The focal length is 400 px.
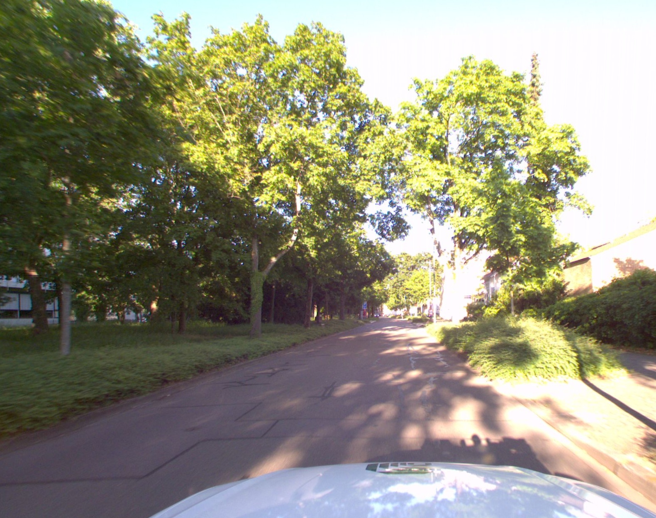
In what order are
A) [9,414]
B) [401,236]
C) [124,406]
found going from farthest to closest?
[401,236]
[124,406]
[9,414]

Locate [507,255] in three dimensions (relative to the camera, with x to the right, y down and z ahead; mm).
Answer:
(6134, -166, 12953)

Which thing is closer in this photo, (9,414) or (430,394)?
(9,414)

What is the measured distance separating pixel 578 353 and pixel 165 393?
28.7 ft

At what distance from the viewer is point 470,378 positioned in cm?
875

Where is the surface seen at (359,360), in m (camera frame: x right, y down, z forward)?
(1.10, 3.30, 13.08)

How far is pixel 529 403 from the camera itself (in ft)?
19.7

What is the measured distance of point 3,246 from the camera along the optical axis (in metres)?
11.6

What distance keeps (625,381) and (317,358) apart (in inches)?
390

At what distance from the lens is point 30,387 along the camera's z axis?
6557 millimetres

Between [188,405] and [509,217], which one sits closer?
[188,405]

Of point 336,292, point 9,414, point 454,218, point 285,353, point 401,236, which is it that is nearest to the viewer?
point 9,414

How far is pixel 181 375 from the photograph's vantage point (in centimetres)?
981

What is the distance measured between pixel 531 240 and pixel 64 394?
12431 millimetres

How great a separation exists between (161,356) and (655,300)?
41.5 feet

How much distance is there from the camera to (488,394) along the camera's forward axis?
6919mm

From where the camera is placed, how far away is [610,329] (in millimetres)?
12101

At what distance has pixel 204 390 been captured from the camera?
29.7ft

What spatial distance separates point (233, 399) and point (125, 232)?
11.4 metres

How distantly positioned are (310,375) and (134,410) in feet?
13.6

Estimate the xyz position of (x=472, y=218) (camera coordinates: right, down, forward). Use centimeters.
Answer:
(512, -141, 1370)

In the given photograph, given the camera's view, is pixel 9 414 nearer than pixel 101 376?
Yes

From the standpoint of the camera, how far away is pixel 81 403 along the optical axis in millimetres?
6977
